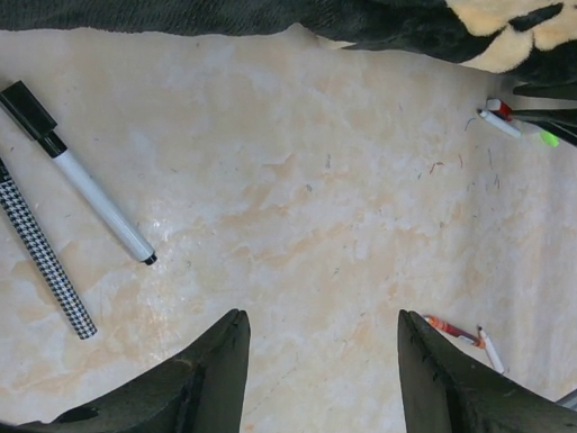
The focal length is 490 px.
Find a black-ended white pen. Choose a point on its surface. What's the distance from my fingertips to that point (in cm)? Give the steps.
Where the fingertips would meet: pixel (322, 323), depth ≈ 14.9 cm
Black-ended white pen: pixel (18, 101), depth ≈ 20.6 cm
Ahead = object depth - fingertip depth = 20.6 - 14.9 = 5.7 cm
Right of the fingertips ≈ -13.0 cm
Down from the fingertips ≈ -8.7 cm
Straight-line distance = √(ahead² + right² + down²) = √(5.7² + (-13.0)² + (-8.7)²) = 16.6 cm
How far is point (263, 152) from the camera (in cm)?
30.9
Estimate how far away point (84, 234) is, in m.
0.244
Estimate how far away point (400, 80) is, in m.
0.387
